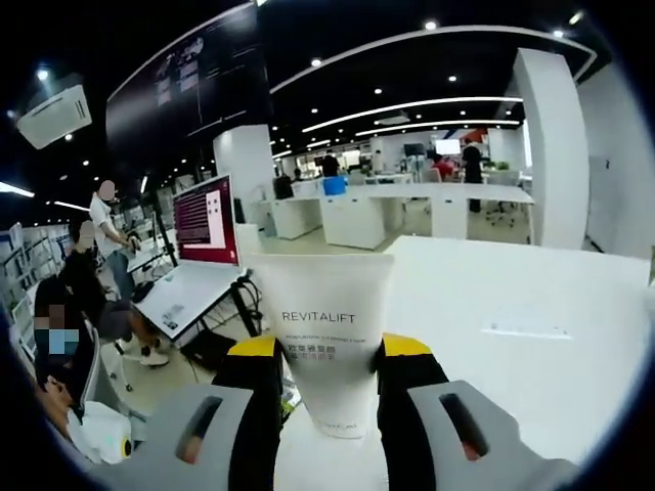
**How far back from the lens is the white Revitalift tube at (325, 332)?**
84 millimeters

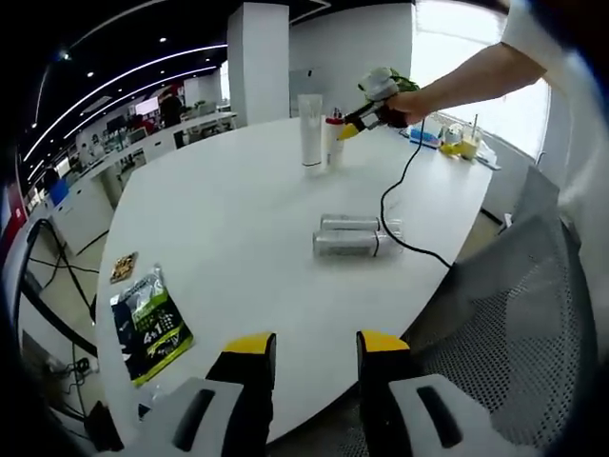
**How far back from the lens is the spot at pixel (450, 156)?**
702 millimeters

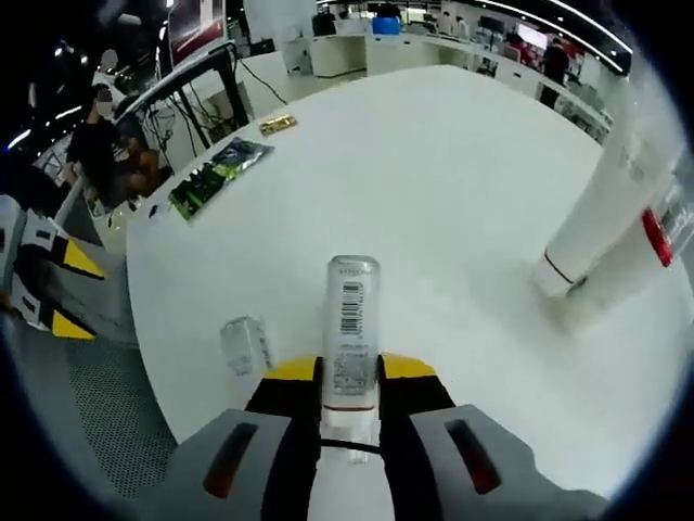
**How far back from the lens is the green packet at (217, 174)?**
280 millimeters

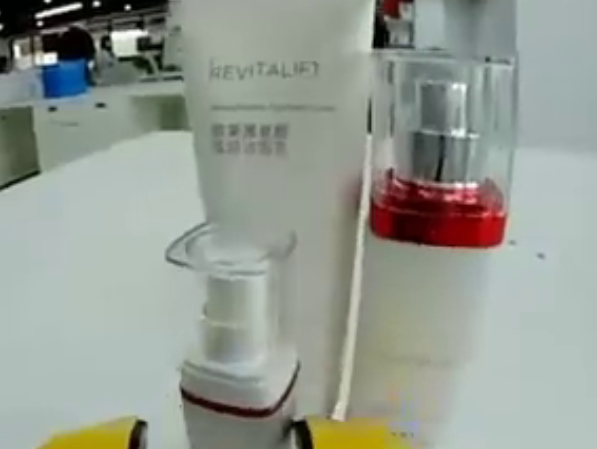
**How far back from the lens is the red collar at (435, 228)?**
108 millimeters

